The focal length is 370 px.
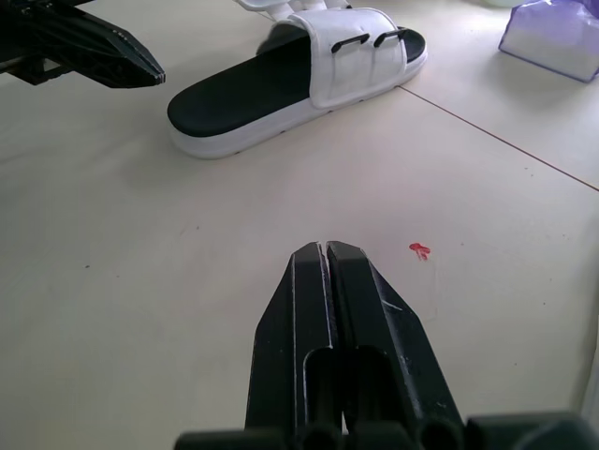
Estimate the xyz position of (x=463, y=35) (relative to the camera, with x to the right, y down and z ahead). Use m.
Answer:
(0.170, -0.196, 0.373)

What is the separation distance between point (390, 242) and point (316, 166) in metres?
0.080

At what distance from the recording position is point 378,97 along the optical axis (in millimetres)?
313

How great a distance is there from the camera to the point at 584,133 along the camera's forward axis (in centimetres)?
27.2

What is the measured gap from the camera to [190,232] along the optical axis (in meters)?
0.241

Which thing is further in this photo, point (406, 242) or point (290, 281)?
point (406, 242)

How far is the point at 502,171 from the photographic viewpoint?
25.4cm

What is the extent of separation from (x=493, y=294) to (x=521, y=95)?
20.2cm

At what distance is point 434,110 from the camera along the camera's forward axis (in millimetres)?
300

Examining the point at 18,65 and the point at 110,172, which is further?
the point at 110,172

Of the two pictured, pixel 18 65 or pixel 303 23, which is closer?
pixel 18 65

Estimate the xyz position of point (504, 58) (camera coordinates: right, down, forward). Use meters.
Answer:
(0.194, -0.158, 0.343)

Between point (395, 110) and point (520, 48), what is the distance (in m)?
0.157

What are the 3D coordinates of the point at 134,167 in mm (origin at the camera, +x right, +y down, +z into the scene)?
(-128, -45, 283)

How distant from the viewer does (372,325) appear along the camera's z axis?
0.210 feet

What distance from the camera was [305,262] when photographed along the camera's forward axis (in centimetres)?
8.1

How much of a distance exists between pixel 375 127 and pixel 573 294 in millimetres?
172

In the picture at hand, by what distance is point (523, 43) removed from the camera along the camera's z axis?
341 millimetres

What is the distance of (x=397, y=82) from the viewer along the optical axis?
31.4 centimetres

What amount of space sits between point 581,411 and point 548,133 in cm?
20.0

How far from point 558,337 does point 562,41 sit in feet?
0.920

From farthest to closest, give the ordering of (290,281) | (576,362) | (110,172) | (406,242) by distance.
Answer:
(110,172) > (406,242) > (576,362) > (290,281)

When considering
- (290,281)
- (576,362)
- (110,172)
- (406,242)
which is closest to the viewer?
(290,281)
